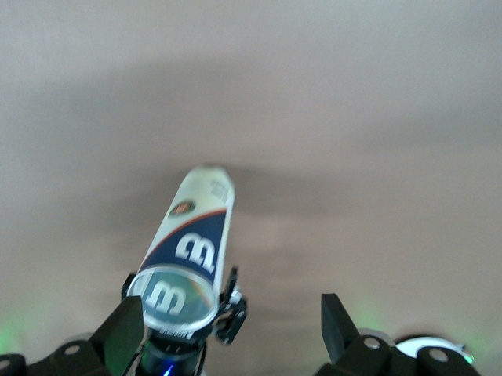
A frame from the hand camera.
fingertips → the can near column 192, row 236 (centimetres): 12
